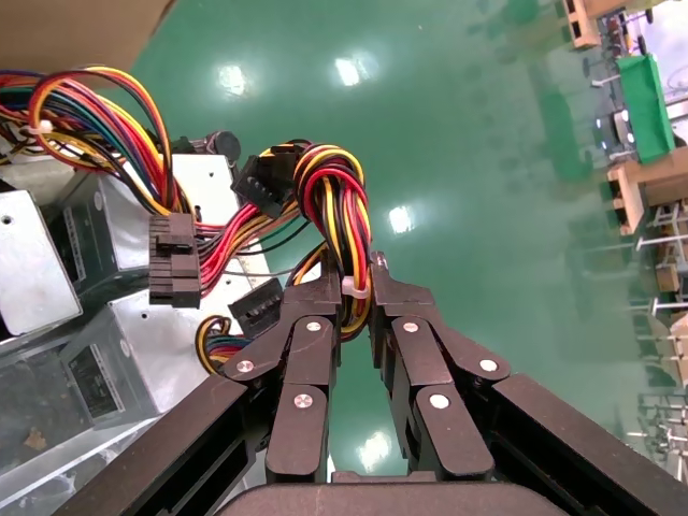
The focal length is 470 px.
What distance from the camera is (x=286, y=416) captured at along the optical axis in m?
0.084

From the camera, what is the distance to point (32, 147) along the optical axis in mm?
281

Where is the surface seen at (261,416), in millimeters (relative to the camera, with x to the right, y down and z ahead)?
(-18, 35, 101)

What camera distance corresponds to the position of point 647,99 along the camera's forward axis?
5.031 meters

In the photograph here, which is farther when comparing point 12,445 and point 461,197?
point 461,197

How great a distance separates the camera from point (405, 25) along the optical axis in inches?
97.09

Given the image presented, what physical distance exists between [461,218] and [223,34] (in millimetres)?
1610

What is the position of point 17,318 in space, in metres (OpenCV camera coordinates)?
(-0.140, 0.026, 0.192)

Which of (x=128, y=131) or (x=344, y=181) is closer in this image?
(x=344, y=181)

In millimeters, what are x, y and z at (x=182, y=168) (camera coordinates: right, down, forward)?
(-94, -52, 267)

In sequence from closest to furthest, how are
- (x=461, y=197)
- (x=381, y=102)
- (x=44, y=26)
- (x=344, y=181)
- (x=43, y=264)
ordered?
(x=344, y=181), (x=43, y=264), (x=44, y=26), (x=381, y=102), (x=461, y=197)

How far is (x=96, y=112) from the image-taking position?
0.695ft

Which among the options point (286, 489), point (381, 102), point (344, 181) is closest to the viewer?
point (286, 489)

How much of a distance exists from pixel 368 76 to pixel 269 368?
7.273 feet

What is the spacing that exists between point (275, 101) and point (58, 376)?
1.507 m

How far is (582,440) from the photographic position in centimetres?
8.1

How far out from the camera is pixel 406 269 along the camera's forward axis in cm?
216.0

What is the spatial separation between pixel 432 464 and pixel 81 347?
11.86 inches

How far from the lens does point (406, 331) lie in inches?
4.45

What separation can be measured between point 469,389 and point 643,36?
7.369 m

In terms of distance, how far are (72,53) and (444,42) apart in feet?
9.333

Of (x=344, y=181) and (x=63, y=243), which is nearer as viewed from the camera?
(x=344, y=181)

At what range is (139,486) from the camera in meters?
0.070
